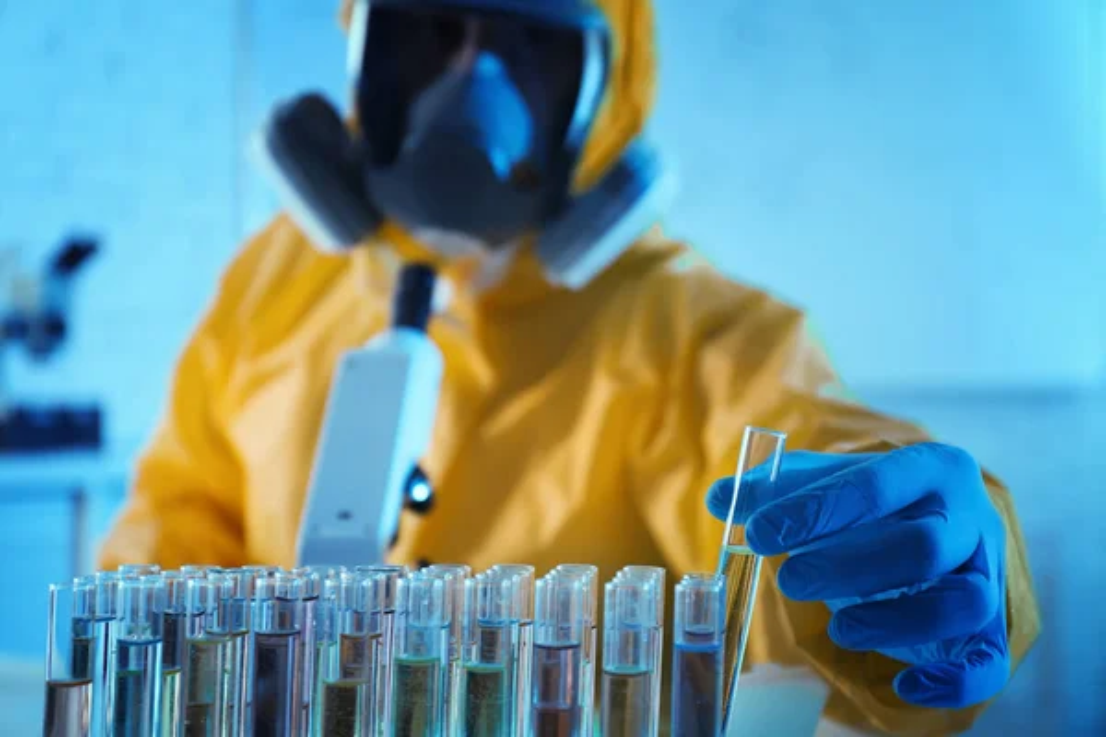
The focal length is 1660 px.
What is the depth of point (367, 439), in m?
0.810
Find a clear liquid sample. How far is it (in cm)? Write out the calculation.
Pixel: (738, 608)
Edge pixels: (727, 702), (743, 546)
Size in pixels = √((743 − 727)² + (702 − 546)²) = 157 px
Real size ≈ 6.3 cm
Distance = focal length × real size / size in pixels = 1660 × 6.3 / 157 = 66.6 cm
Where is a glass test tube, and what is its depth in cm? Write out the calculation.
Pixel: (743, 557)
Edge pixels: (725, 730), (758, 428)
Size in pixels = √((758 − 725)² + (730 − 428)²) = 304 px
Real size ≈ 12.1 cm
Distance = focal length × real size / size in pixels = 1660 × 12.1 / 304 = 66.1 cm
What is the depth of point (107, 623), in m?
0.644
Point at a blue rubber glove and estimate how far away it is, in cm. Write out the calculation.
Pixel: (893, 559)
Edge pixels: (760, 467), (1007, 658)
Size in pixels = √((1007 − 760)² + (658 − 467)²) = 312 px
Real size ≈ 12.6 cm
Distance = focal length × real size / size in pixels = 1660 × 12.6 / 312 = 67.0 cm
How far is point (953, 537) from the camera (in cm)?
67.0
